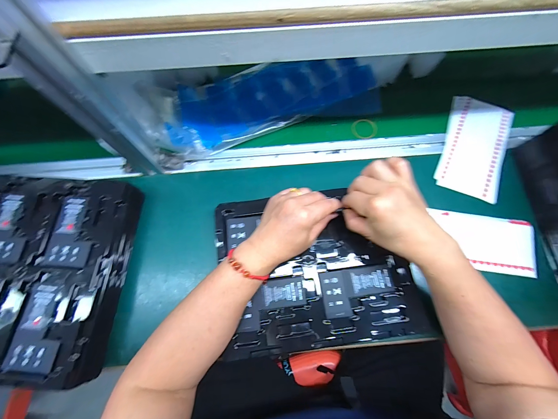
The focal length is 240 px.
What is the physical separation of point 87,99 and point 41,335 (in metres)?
0.303

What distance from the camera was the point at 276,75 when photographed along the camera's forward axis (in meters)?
0.484

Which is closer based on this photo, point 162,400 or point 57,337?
point 162,400

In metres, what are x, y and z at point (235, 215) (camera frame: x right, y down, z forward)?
(-0.067, 0.009, 0.377)

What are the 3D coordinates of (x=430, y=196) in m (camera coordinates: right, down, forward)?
(0.268, -0.023, 0.431)

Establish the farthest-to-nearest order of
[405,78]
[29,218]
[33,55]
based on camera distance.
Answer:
[405,78] > [29,218] > [33,55]

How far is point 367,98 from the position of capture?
1.506 ft

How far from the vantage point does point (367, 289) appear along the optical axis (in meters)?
0.345

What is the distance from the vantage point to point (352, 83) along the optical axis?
0.467 metres

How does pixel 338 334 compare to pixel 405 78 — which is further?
pixel 405 78

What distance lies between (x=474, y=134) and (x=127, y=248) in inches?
25.37

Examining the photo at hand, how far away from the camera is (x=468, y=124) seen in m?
0.466

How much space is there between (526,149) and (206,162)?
1.852 feet

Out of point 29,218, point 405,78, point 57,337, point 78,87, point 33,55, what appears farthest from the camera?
point 405,78

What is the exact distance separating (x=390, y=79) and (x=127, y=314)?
2.048 ft

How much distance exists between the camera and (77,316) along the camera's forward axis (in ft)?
1.035

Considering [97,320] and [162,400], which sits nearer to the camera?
[162,400]

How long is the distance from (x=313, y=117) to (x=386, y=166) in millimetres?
219

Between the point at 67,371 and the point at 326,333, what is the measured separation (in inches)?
12.71

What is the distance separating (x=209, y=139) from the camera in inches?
16.98

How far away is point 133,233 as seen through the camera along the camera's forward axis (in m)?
0.396

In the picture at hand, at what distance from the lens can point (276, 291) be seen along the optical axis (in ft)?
1.130

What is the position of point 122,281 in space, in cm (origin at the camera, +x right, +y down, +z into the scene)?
(-24.2, 11.1, 37.3)
